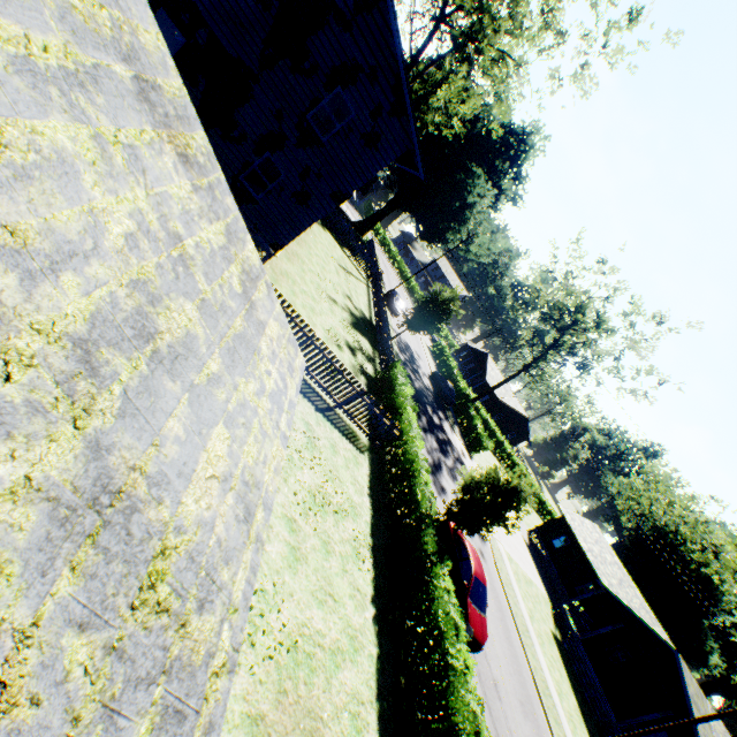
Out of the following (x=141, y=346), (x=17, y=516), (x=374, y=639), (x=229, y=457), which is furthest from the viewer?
(x=374, y=639)

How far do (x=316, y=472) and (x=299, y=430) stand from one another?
1.56 meters

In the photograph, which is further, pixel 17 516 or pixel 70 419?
pixel 70 419

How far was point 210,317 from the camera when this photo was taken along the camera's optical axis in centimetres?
277

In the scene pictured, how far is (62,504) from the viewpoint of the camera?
4.47 ft

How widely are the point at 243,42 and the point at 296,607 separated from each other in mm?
17384

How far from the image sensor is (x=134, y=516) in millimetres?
1655

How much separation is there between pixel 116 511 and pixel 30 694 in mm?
594

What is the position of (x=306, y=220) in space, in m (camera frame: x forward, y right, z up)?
(15.65, -2.62, 6.28)

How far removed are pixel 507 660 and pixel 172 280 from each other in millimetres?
21846

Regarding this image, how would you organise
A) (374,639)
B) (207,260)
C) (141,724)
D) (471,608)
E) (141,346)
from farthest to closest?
1. (471,608)
2. (374,639)
3. (207,260)
4. (141,346)
5. (141,724)

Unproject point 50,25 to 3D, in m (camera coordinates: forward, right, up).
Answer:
(1.92, -1.66, 1.79)

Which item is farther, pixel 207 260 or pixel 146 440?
pixel 207 260

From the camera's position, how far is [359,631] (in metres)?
9.79

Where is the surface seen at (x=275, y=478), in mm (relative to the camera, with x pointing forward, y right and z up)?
(3152, -793, -941)

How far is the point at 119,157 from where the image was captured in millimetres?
2203

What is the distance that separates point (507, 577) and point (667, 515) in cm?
4714

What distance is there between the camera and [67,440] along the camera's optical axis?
4.74 ft

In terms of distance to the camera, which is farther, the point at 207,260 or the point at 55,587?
the point at 207,260

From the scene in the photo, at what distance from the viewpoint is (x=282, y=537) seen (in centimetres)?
923

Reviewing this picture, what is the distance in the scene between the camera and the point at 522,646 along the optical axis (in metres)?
19.9

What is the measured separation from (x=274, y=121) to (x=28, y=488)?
631 inches

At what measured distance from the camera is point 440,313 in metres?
31.3
